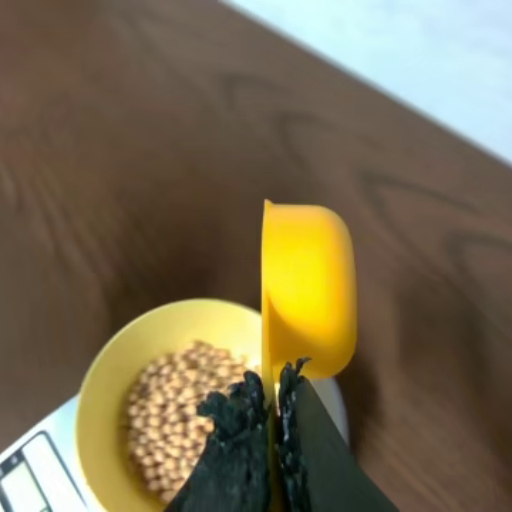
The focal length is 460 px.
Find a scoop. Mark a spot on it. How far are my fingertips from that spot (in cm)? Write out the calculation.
Where the fingertips would meet: pixel (257, 423), depth ≈ 9.5 cm
Scoop: pixel (305, 290), depth ≈ 13.6 cm
Forward = object depth − fingertip depth = 13.6 − 9.5 = 4.1 cm
Right of the fingertips ≈ 1.4 cm
Down from the fingertips ≈ -2.4 cm
Total distance = √(forward² + right² + down²) = √(4.1² + 1.4² + (-2.4)²) = 5.0 cm
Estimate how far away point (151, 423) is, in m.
0.255
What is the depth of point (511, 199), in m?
0.393
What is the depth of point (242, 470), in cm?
6.6
